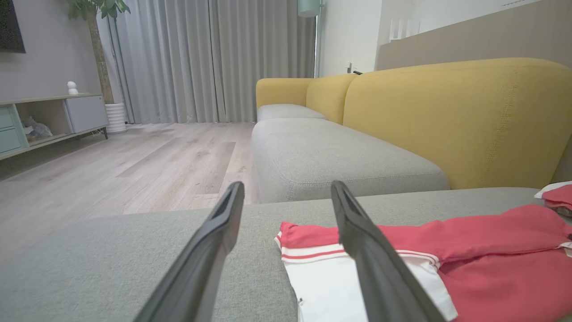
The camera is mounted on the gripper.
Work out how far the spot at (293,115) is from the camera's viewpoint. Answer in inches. 70.6 in
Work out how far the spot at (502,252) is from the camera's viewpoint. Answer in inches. 8.9 in
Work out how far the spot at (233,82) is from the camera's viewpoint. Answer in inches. 131.7 in
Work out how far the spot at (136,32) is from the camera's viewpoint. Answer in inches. 116.0 in
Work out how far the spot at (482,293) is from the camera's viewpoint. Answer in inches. 7.4 in
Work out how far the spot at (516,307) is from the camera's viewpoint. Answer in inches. 6.9 in
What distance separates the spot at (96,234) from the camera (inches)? 12.5 in
